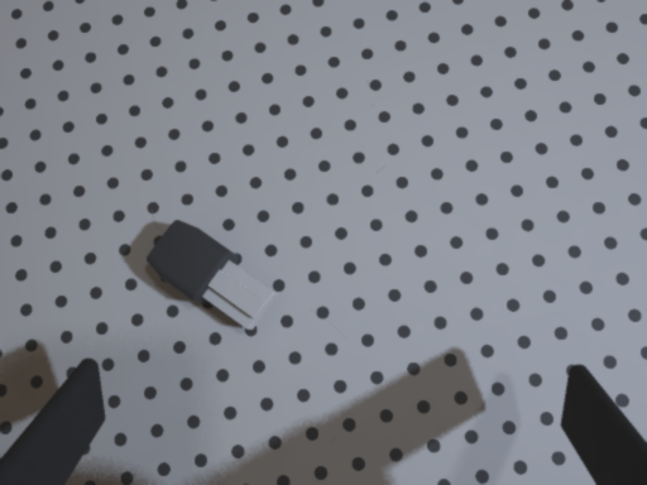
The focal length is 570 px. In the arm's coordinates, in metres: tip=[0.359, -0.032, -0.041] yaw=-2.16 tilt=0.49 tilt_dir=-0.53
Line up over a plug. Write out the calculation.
Plug: pixel (209, 273)
Where the gripper would land: (334, 384)
Offset right in the image: about -0.032 m
Offset up in the image: about 0.028 m
Image right, in the arm's axes = (cos(yaw), sin(yaw)) = (cos(-2.16), sin(-2.16)) = (-0.556, -0.831)
Image up, in the arm's axes = (-sin(yaw), cos(yaw)) = (0.831, -0.556)
Move = offset right * image right + offset up * image up = -0.032 * (-0.556, -0.831) + 0.028 * (0.831, -0.556) = (0.041, 0.011) m
New position = tip + move = (0.359, -0.032) + (0.041, 0.011) = (0.400, -0.021) m
Distance to move = sqrt(0.041^2 + 0.011^2) = 0.042 m
Lined up already (within 0.02 m)? 0.042 >= 0.02, so no
